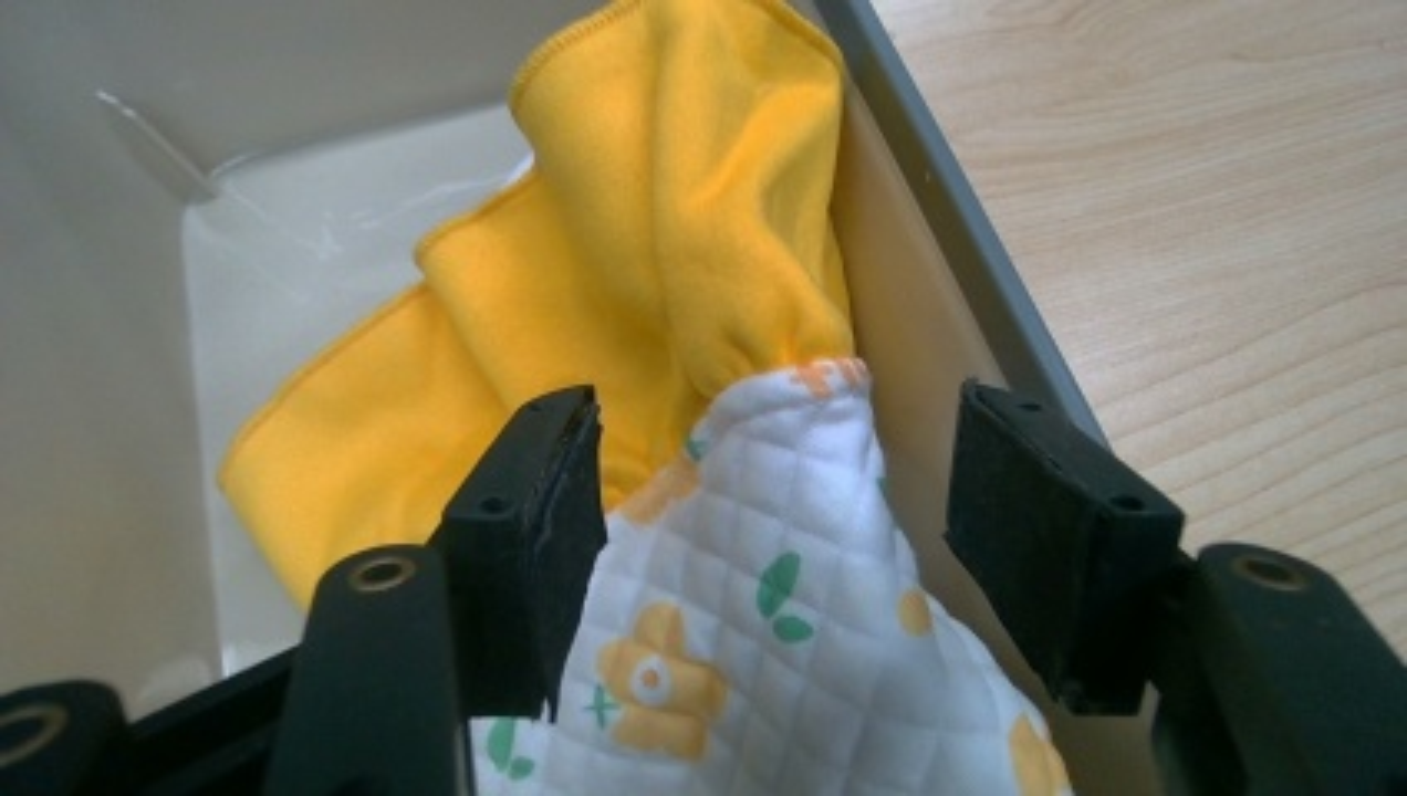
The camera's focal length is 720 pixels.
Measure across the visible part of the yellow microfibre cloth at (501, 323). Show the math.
Physical size ≈ 16.0 cm
Endpoints: (229, 498), (841, 106)
Apparent size = √((841 − 229)² + (498 − 106)²) = 727 px
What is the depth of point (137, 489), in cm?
17.1
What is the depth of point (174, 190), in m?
0.22
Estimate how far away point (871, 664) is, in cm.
10.7
